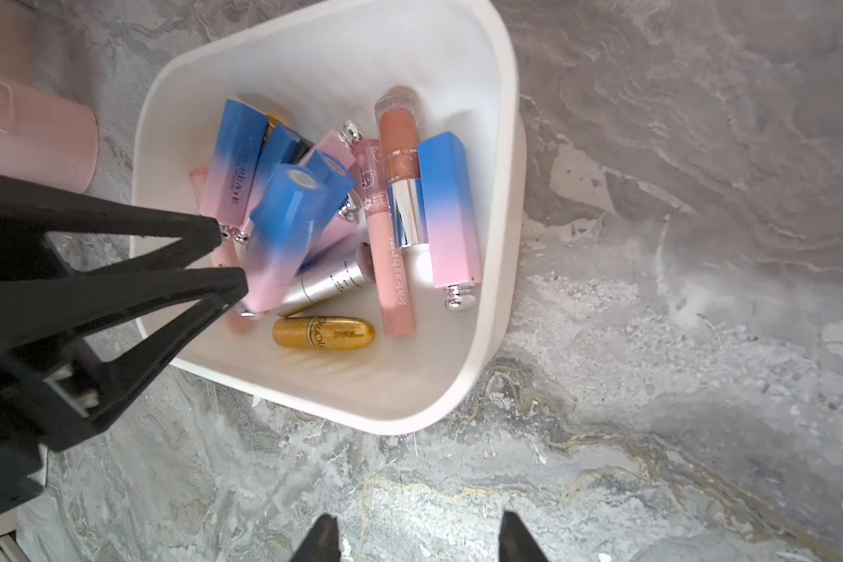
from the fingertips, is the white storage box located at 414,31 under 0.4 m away yes
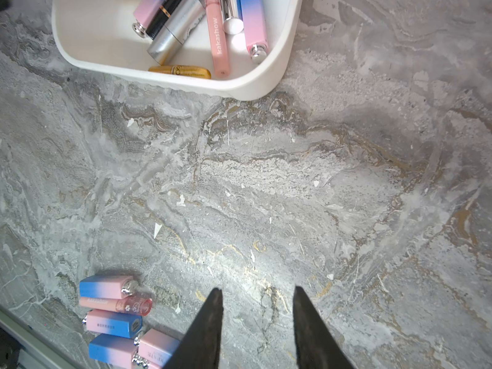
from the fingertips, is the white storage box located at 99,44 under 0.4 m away yes
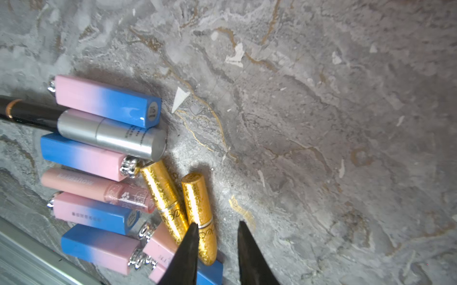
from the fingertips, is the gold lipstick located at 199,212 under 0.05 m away yes
